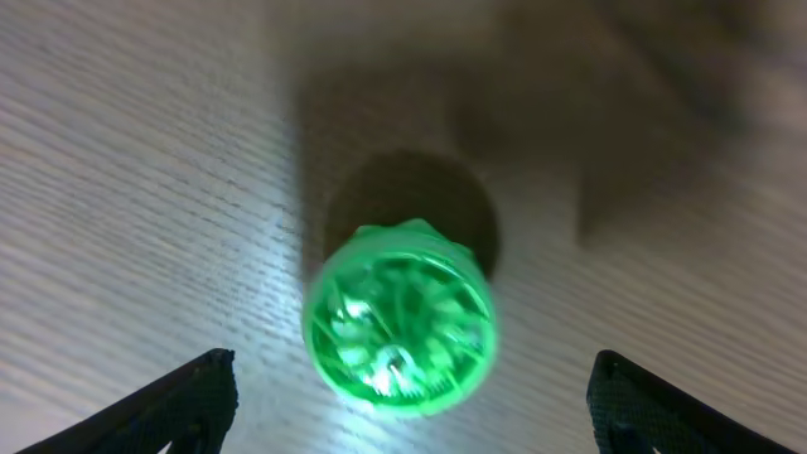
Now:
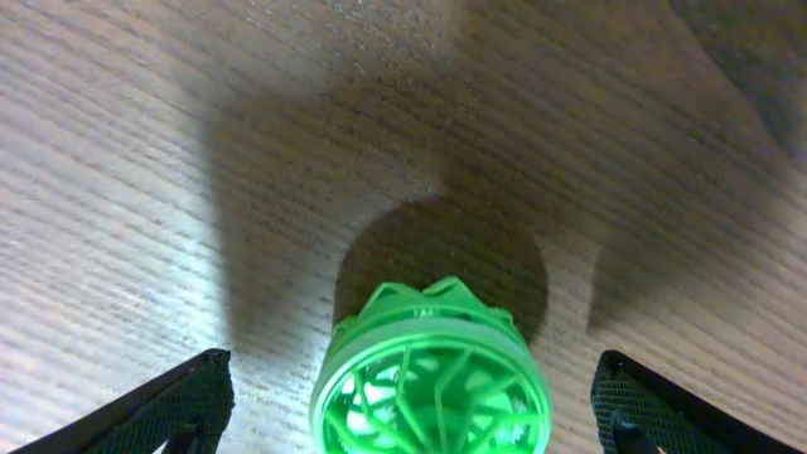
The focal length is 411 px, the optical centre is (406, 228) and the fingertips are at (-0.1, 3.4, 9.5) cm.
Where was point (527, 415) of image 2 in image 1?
[477, 319]
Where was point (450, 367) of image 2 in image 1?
[407, 275]
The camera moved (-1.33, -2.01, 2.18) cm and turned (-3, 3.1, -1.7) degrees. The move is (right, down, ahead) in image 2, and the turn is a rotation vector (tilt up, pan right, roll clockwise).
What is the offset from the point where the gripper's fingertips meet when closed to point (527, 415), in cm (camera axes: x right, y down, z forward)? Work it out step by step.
In image 1: (477, 319)
Lens distortion: small
With the camera's turn undone = (477, 319) rotated by (3, -3.1, 1.7) degrees = (451, 298)
Parallax in y = 298 - 415 = -117 px
Pixels from centre = 298 - 228 = 70 px
Depth = (focal length * move down - pixels from centre * move ahead) / parallax = (411 * (-2.01) - 70 * 2.18) / (-117) = (-826.11 - 152.6) / (-117) = -978.71 / (-117) = 8.4 cm
Right of the camera = (x - centre x) * depth / focal length = (527 - 406) * 8.4 / 411 = 2.5 cm
Down from the camera = (y - centre y) * depth / focal length = (415 - 228) * 8.4 / 411 = 3.8 cm
Offset = (right, down, depth) - fingertips = (2.5, 3.8, 8.4) - (-0.1, 3.4, 9.5) = (2.6, 0.4, -1.1) cm
Between the fingers? maybe
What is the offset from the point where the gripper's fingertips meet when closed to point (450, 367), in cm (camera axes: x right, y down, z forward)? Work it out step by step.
In image 1: (407, 275)
Lens distortion: small
With the camera's turn undone = (407, 275) rotated by (3, -3.1, 1.7) degrees = (384, 253)
Parallax in y = 253 - 367 = -114 px
Pixels from centre = 253 - 228 = 25 px
Depth = (focal length * move down - pixels from centre * move ahead) / parallax = (411 * (-2.01) - 25 * 2.18) / (-114) = (-826.11 - 54.5) / (-114) = -880.61 / (-114) = 7.7 cm
Right of the camera = (x - centre x) * depth / focal length = (450 - 406) * 7.7 / 411 = 0.8 cm
Down from the camera = (y - centre y) * depth / focal length = (367 - 228) * 7.7 / 411 = 2.6 cm
Offset = (right, down, depth) - fingertips = (0.8, 2.6, 7.7) - (-0.1, 3.4, 9.5) = (0.9, -0.8, -1.8) cm
Between the fingers? maybe
